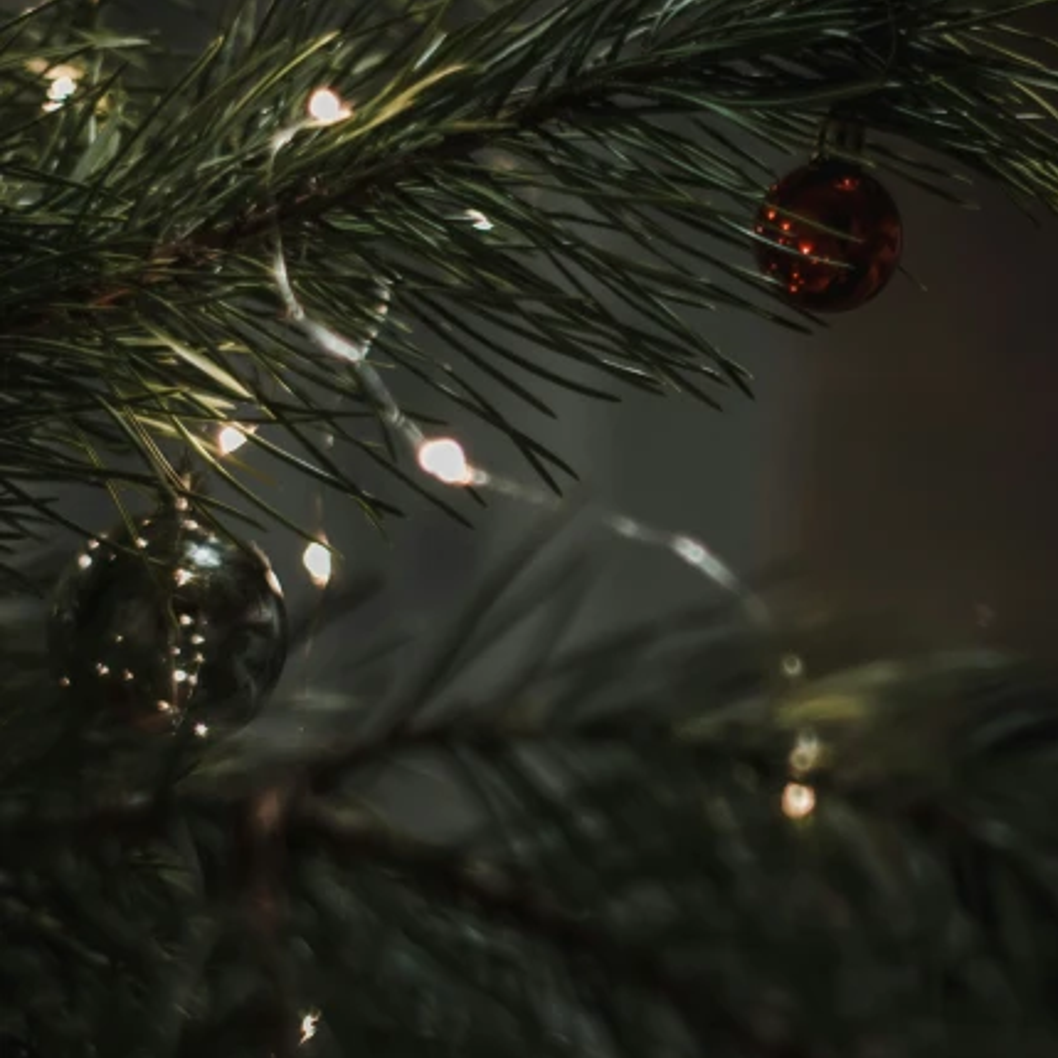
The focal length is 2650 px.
(1) Taking 10 inches as the threshold, is the reflective ornament surface at x=168, y=625 beyond it from the camera? Answer yes or no.
Solution: Yes
(2) If you stretched a string from the point at x=25, y=992 straight to the red ornament ball at x=829, y=235, how long would it be? Give it in inches. A rough figure will do. Write numbers in words.
Solution: Thirteen inches
(3) From where this photo was taken, how far away is the red ornament ball at x=829, y=235? Give it in inches. A rough figure will do. Write numbers in words.
Solution: Twenty-nine inches
(4) Report the depth value at the point at x=25, y=992. Give it in inches. A rough figure will do. Write numbers in words.
Solution: Twenty inches
(5) What's the distance to the point at x=230, y=1044 from the camera position? Give it in inches. A rough figure will do. Write numbers in words.
Solution: Eighteen inches
